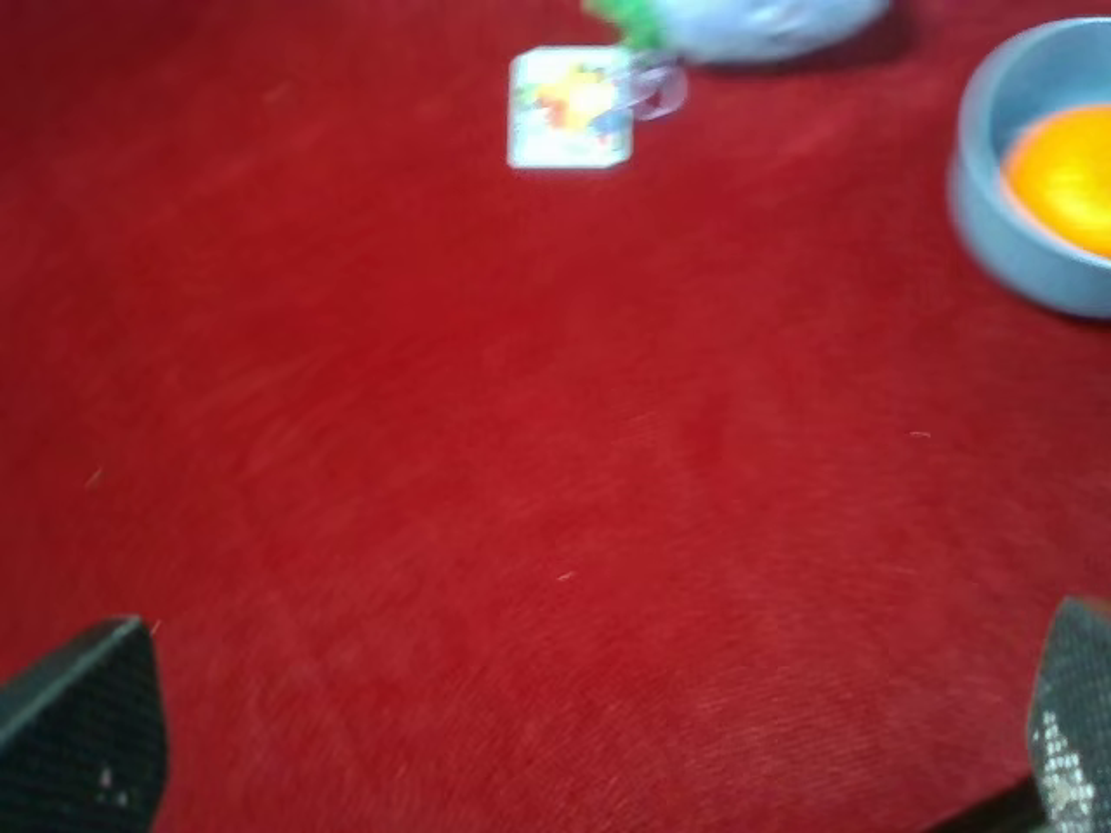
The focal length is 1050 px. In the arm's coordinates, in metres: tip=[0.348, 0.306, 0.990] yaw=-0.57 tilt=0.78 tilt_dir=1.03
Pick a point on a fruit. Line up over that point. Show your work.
Fruit: at (1063, 179)
Spot straight below the gripper: (603, 783)
Offset right in the image ≈ 0.177 m
Offset up in the image ≈ 0.209 m
Image right, in the arm's axes = (cos(yaw), sin(yaw)) = (cos(-0.57), sin(-0.57)) = (0.842, -0.540)
Image up, in the arm's axes = (-sin(yaw), cos(yaw)) = (0.540, 0.842)
Move = offset right · image right + offset up · image up = 0.177 · (0.842, -0.540) + 0.209 · (0.540, 0.842) = (0.262, 0.080) m
Goal = tip + move = (0.348, 0.306) + (0.262, 0.080) = (0.610, 0.386) m
Length of the move = √(0.262² + 0.080²) = 0.274 m
Lined up before the move (within 0.02 m)? 0.274 ≥ 0.02, so no
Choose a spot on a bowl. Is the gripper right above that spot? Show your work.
Bowl: at (993, 216)
Spot straight below the gripper: (603, 783)
Offset right in the image ≈ 0.157 m
Offset up in the image ≈ 0.205 m
Image right, in the arm's axes = (cos(yaw), sin(yaw)) = (cos(-0.57), sin(-0.57)) = (0.842, -0.540)
Image up, in the arm's axes = (-sin(yaw), cos(yaw)) = (0.540, 0.842)
Move = offset right · image right + offset up · image up = 0.157 · (0.842, -0.540) + 0.205 · (0.540, 0.842) = (0.243, 0.088) m
Goal = tip + move = (0.348, 0.306) + (0.243, 0.088) = (0.591, 0.394) m
Length of the move = √(0.243² + 0.088²) = 0.258 m
Lined up (within 0.02 m)? 0.258 ≥ 0.02, so no
